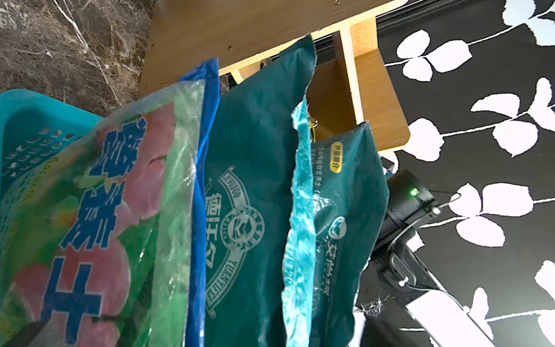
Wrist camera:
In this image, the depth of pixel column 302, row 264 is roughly 6.5 inches.
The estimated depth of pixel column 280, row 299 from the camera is 5.7 inches.
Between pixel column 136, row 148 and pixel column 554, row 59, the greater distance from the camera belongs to pixel column 554, row 59.
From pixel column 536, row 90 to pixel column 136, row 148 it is 39.1 inches.
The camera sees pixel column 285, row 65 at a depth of 7.9 inches.
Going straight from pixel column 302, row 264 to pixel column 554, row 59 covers 38.0 inches.
